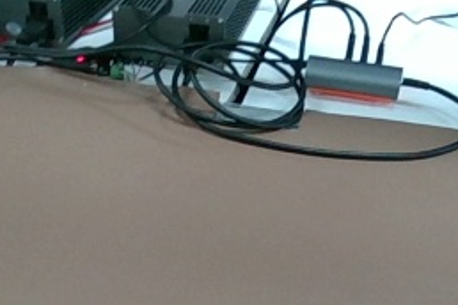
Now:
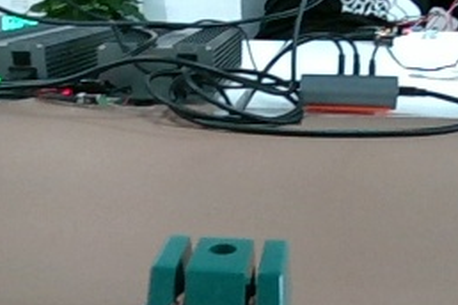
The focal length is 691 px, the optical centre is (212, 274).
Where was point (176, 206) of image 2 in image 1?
[162, 270]
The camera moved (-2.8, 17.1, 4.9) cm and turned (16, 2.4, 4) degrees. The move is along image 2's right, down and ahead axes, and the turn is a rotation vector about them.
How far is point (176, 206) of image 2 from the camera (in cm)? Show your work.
Same point in image 1: (162, 270)
Lens distortion: small
With the camera's turn undone = (162, 270) rotated by (-16, -2.4, -4) degrees = (137, 473)
Parallax in y = 473 - 206 = 267 px
Pixels from centre = 473 - 274 = 199 px
Depth = (focal length * move down - pixels from centre * move ahead) / parallax = (691 * 17.1 - 199 * 4.9) / 267 = (11816.1 - 975.1) / 267 = 10841 / 267 = 40.6 cm
